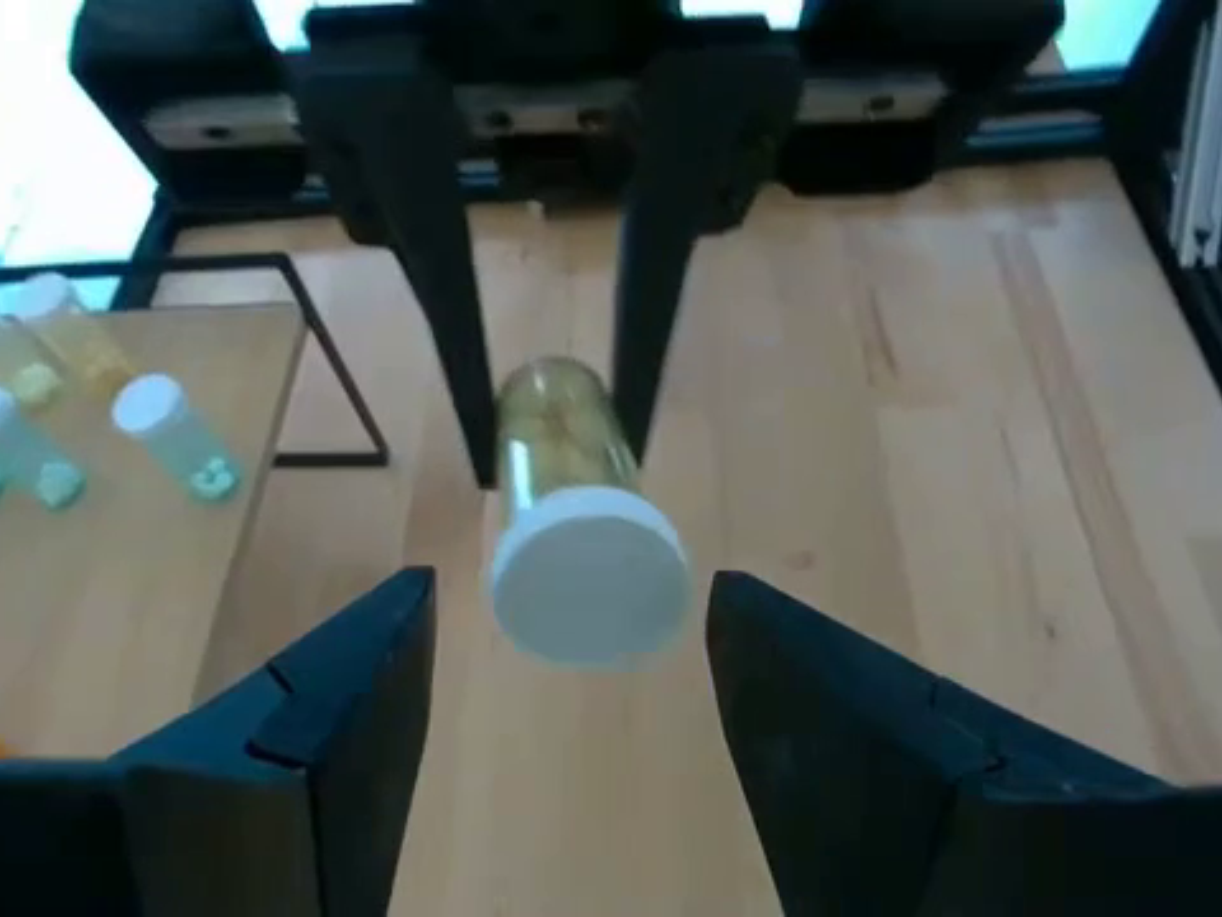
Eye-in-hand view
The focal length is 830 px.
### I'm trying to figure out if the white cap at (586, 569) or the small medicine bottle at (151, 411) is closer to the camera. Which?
The white cap.

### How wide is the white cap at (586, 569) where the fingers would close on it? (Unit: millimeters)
27 millimeters.

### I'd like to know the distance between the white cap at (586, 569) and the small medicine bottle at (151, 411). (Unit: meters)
0.25 meters.

